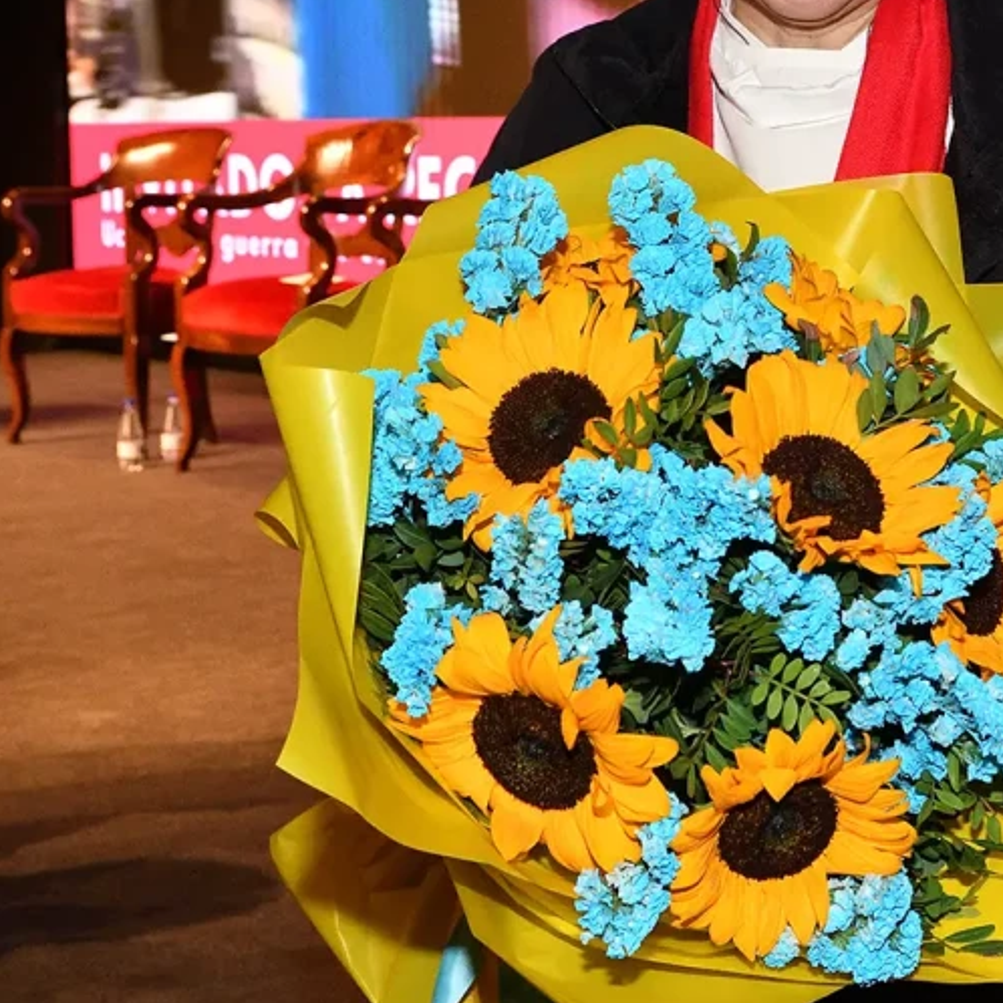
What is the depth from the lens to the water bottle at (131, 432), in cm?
693.8
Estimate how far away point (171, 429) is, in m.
7.02
